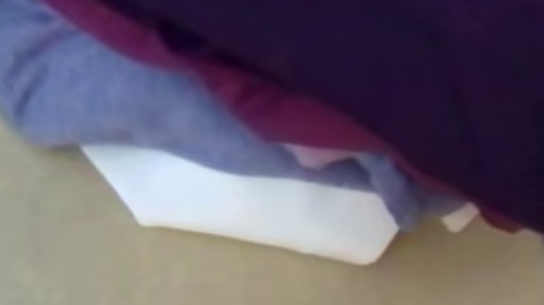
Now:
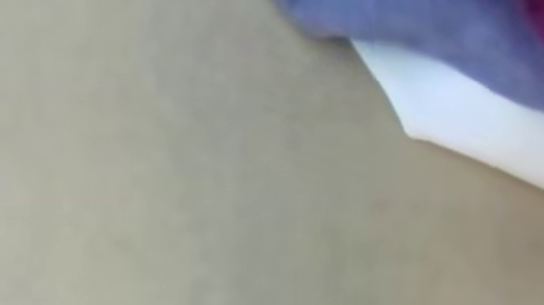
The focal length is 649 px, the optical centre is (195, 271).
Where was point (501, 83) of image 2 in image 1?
[214, 158]
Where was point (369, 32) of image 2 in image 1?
[86, 136]
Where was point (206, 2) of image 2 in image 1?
out of view
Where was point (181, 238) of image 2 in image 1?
out of view
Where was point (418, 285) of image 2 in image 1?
out of view
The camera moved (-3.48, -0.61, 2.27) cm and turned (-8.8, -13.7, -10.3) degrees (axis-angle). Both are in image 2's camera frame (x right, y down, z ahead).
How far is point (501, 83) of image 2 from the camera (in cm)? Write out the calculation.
In image 1: (214, 158)
Lens distortion: too large to triangulate
Depth by eye ≈ 21.0 cm
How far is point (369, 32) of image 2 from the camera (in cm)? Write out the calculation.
In image 1: (86, 136)
Lens distortion: too large to triangulate
Depth by eye ≈ 22.5 cm
